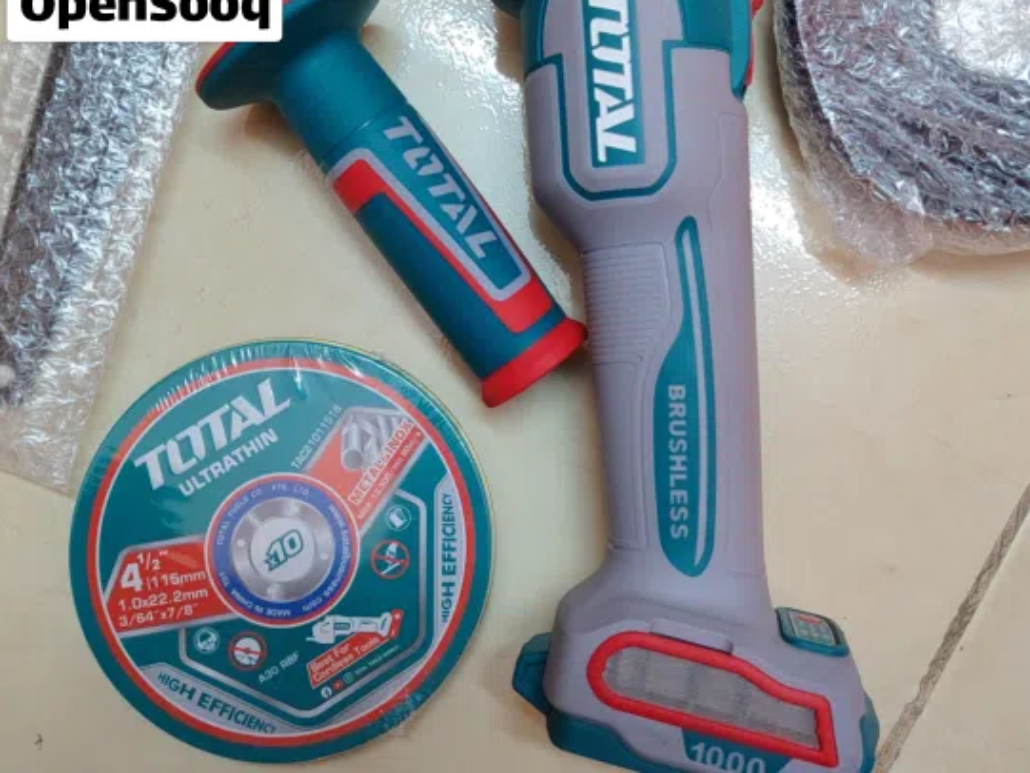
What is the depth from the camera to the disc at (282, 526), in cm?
32.1
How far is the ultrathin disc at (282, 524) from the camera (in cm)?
32.1
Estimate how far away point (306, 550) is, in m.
0.315
